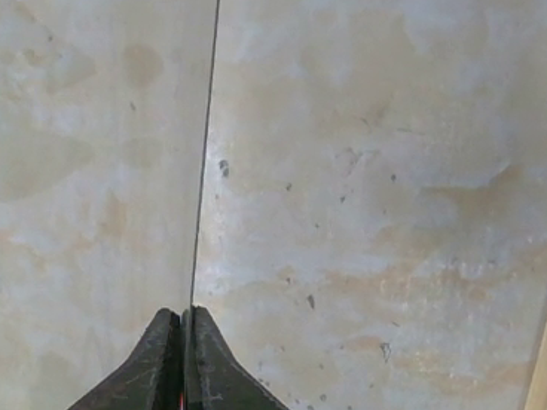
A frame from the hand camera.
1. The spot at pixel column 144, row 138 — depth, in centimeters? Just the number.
24.6
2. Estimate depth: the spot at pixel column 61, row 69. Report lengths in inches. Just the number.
10.1
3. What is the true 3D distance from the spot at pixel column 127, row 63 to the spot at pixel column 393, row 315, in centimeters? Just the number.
13.4
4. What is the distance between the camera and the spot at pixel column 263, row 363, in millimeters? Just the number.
244
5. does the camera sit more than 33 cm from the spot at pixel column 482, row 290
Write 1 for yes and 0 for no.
0
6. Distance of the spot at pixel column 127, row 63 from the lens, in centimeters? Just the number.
24.3
